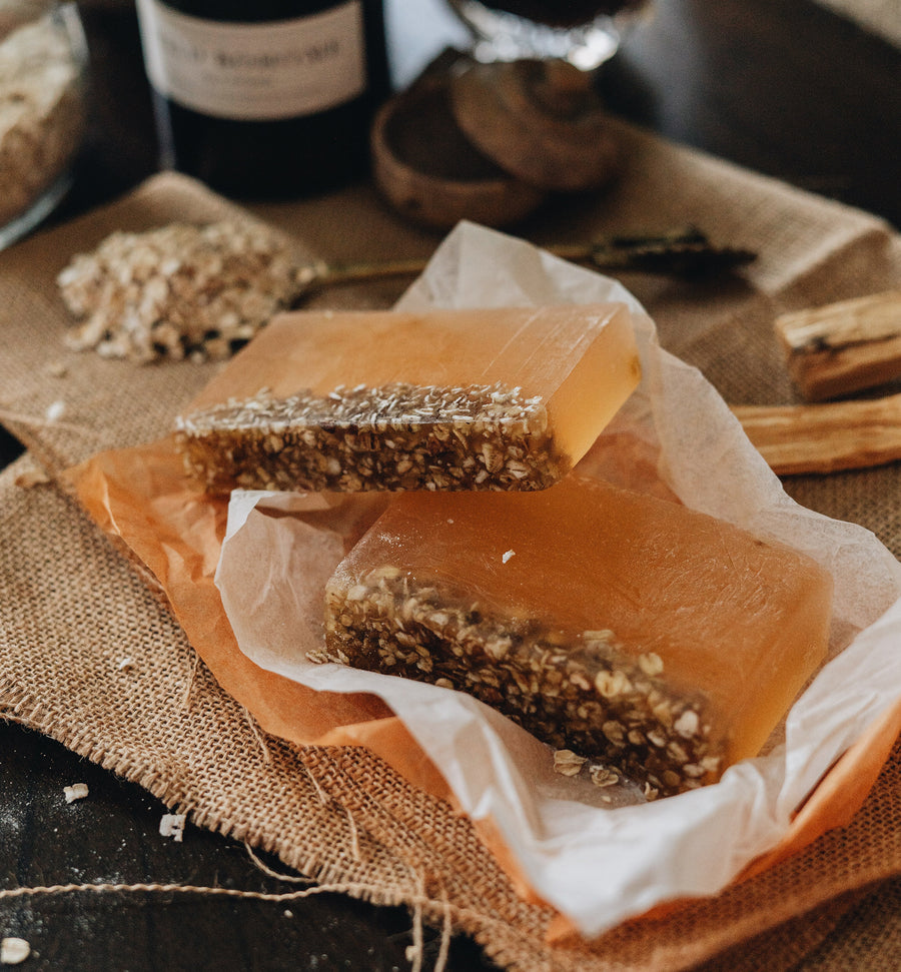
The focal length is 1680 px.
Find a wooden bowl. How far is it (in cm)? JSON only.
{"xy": [441, 165], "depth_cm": 41.3}
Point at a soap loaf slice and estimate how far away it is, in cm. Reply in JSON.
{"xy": [590, 623], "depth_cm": 29.5}
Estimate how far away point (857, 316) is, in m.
0.36
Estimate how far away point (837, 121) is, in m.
0.45
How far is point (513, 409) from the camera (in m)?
0.31
